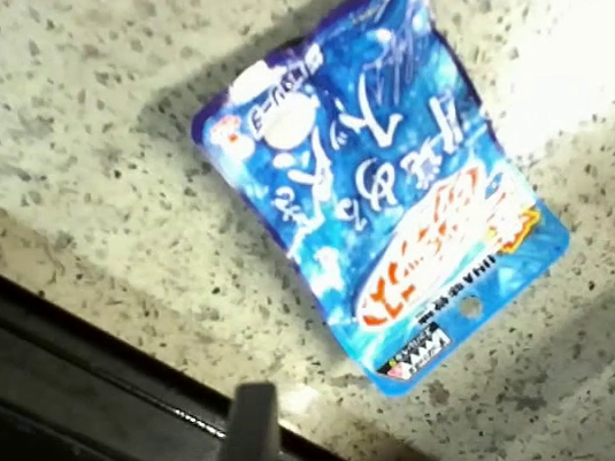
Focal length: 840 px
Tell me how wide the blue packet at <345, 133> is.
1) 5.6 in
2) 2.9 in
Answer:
2) 2.9 in
